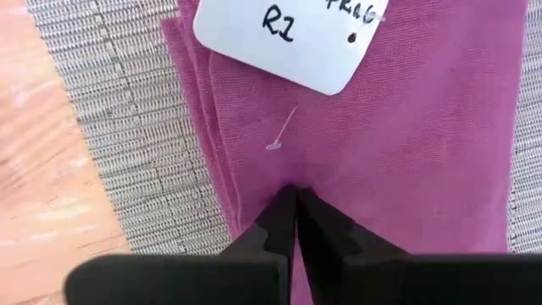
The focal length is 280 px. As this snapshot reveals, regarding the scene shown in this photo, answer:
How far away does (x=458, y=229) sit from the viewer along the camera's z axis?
11.8 centimetres

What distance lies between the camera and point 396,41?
0.094 meters

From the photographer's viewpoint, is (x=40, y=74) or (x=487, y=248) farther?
(x=487, y=248)

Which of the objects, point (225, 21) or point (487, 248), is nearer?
point (225, 21)

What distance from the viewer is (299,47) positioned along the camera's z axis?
0.087 m

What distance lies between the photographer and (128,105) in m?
0.091

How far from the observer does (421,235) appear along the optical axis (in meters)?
0.118

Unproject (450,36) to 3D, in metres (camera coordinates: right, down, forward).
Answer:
(0.063, -0.042, 0.096)

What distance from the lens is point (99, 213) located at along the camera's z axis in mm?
98

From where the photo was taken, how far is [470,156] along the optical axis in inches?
4.31

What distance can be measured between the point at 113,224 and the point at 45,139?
3.6 centimetres

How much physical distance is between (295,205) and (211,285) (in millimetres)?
57

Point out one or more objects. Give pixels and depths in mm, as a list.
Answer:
- folded purple cloth napkin [381, 161]: 107 mm
- white paper tag [292, 38]: 86 mm

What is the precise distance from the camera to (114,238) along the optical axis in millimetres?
101

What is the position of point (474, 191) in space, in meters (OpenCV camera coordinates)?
(0.085, 0.015, 0.114)

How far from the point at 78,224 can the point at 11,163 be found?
0.029 m

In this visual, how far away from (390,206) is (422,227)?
0.061 ft
